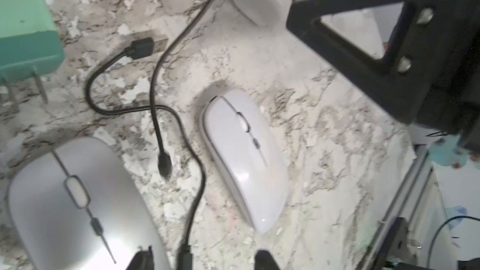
What lateral offset do the fingertips have to make up to be aligned with the flat silver mouse near (87, 228)?
Answer: 5.4 centimeters to the left
i need the depth for the flat silver mouse near (87, 228)
Answer: 13.9 centimeters
